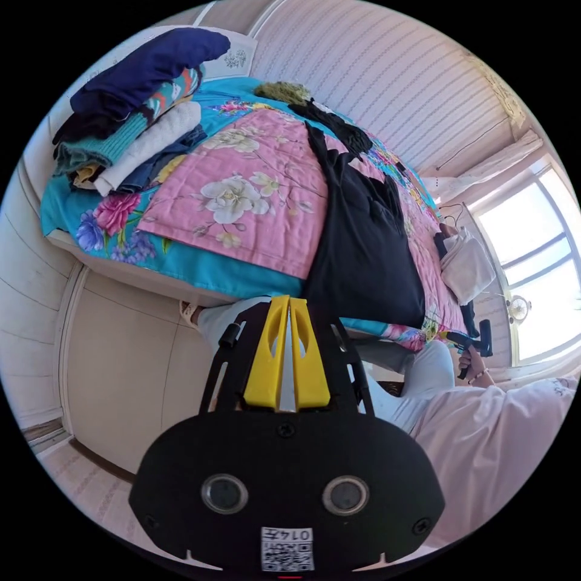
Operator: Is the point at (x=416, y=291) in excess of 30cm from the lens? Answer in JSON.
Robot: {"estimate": true}
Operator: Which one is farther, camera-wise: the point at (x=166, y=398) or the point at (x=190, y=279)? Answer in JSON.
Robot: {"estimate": "point at (x=166, y=398)"}
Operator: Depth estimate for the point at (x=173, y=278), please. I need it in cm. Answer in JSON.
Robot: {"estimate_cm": 35.4}
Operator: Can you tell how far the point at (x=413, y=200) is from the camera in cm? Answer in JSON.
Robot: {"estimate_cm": 104.0}
